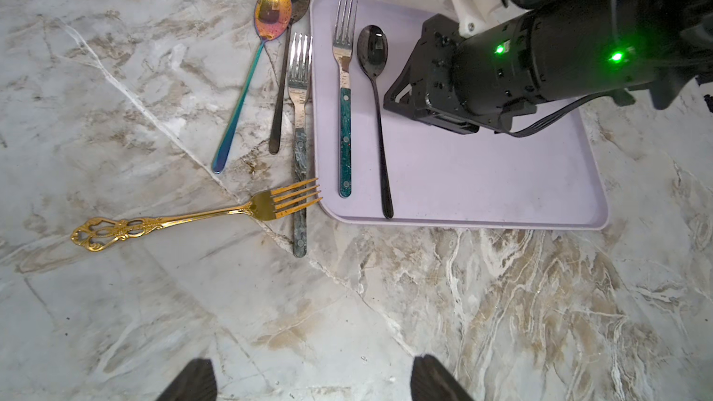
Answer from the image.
Query: Please report the left/right offset of the tray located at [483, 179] from the gripper.
Result: Roughly 19.4 centimeters to the right.
Query: Please report the left/right offset of the teal handle located at [220, 161] from the gripper.
Result: Roughly 9.0 centimeters to the left.
Query: Please report the left/right offset of the dark metal spoon located at [373, 42] from the gripper.
Result: Roughly 6.4 centimeters to the right.
Query: Please report the left/right offset of the grey marbled handle located at [301, 161] from the gripper.
Result: Roughly 1.5 centimeters to the left.
Query: Would the gripper still be short of the dark metal spoon located at [373, 42] after advancing 60 centimeters in the direction it points?
Result: no
